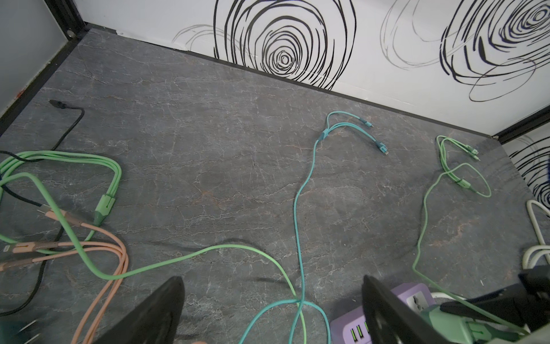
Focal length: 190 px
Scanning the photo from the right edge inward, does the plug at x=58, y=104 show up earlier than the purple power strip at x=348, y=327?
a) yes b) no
b
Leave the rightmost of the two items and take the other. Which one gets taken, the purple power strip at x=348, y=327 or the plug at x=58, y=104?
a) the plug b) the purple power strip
a
